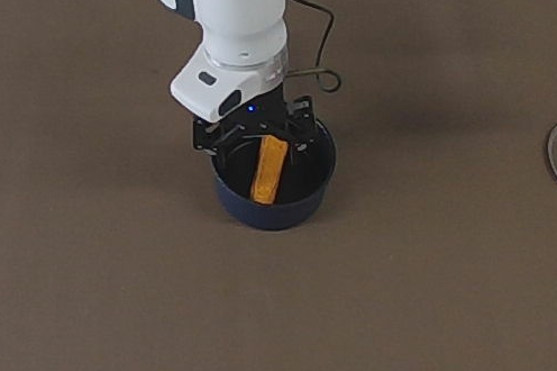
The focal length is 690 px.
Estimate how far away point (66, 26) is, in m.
1.182
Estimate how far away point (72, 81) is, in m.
1.110
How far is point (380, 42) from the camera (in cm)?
117.2
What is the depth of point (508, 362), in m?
0.858
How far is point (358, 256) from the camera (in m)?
0.940
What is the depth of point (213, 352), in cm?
85.9
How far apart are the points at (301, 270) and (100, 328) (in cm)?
27.2
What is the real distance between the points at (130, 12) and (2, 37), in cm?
22.0
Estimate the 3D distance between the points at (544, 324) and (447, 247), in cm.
14.8
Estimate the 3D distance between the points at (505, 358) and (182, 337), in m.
0.405
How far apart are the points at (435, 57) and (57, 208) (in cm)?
65.2
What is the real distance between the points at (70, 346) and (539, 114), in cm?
77.2
